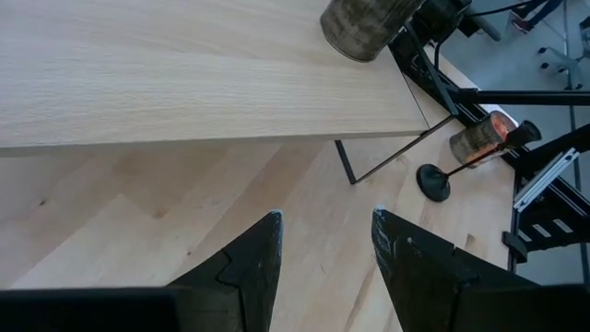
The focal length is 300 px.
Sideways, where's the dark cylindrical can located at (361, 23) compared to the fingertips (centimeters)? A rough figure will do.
right: 5 cm
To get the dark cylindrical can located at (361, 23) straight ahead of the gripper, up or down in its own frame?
up
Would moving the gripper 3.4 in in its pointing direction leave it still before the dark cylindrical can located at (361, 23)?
yes
